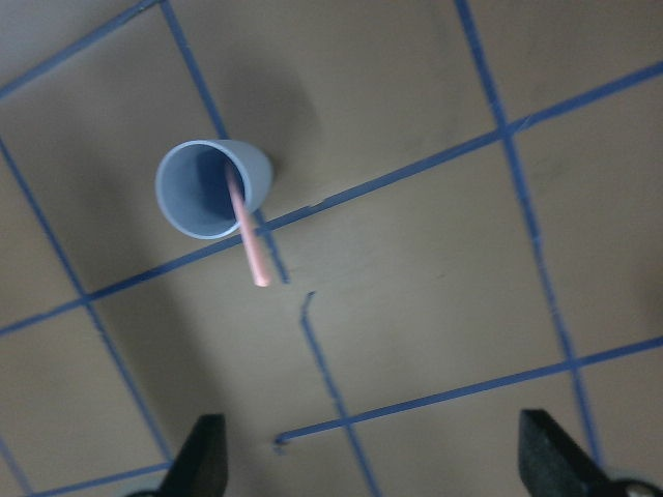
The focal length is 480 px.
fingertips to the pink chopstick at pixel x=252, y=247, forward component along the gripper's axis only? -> About 7.7 in along the axis.
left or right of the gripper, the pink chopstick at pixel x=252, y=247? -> It's left for the pink chopstick at pixel x=252, y=247.
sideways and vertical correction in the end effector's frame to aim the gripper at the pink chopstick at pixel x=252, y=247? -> You'd move 2.8 in to the left and 1.4 in up.
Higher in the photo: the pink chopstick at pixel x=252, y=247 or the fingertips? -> In the photo, the pink chopstick at pixel x=252, y=247 appears higher than the fingertips.
